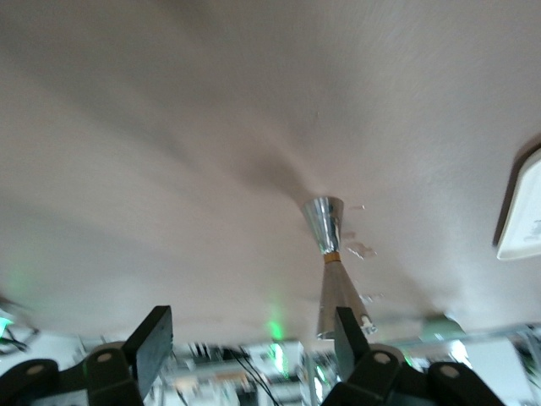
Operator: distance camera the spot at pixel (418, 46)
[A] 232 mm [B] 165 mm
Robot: B
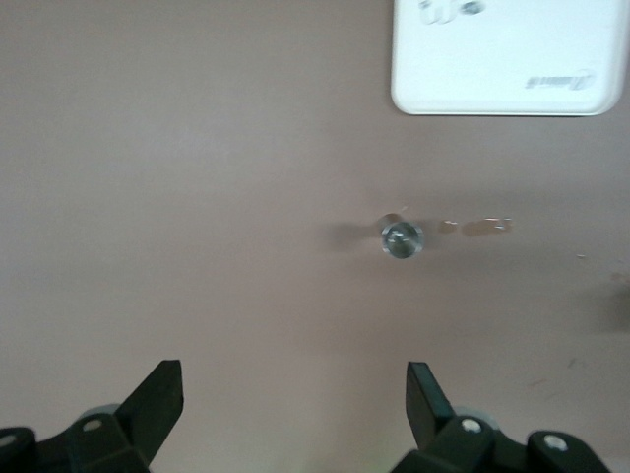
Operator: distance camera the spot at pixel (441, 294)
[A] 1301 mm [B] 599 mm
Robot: B
